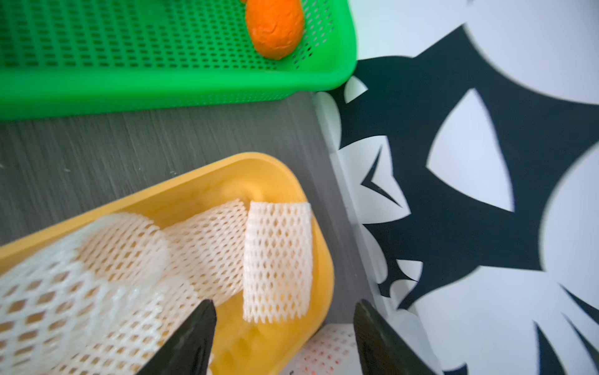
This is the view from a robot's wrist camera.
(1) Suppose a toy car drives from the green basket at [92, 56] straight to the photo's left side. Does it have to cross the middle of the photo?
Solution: no
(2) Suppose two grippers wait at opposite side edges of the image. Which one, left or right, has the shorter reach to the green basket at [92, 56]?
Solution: left
